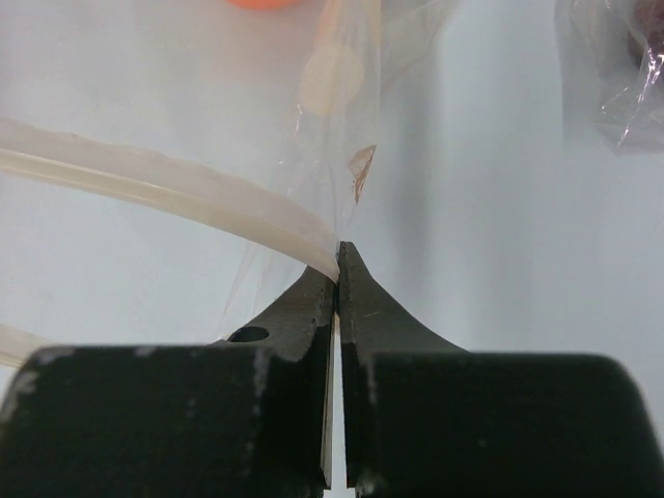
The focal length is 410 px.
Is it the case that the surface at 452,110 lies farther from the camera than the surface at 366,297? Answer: Yes
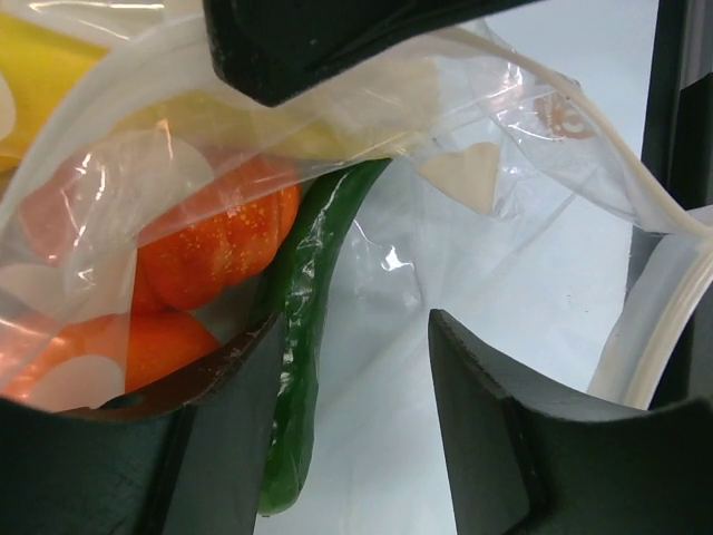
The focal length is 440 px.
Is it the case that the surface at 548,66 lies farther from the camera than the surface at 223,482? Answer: Yes
